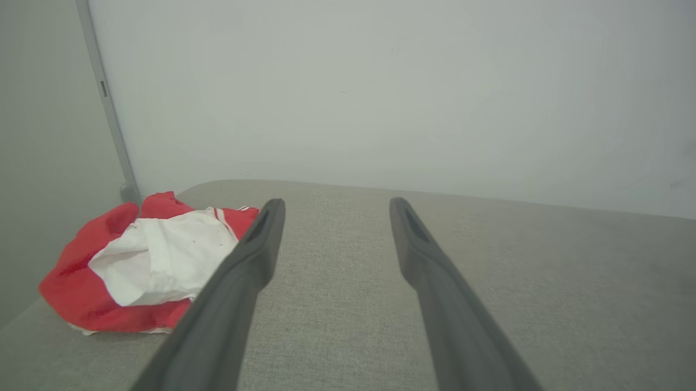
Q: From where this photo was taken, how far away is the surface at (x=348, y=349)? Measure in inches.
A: 8.7 inches
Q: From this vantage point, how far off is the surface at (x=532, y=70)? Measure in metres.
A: 0.558 metres
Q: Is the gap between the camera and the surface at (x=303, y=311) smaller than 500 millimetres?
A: yes
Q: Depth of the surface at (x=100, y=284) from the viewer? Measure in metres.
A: 0.217 metres
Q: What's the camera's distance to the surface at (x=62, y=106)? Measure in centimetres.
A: 54.8 centimetres
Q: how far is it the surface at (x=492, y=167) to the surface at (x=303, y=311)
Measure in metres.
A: 0.593 metres
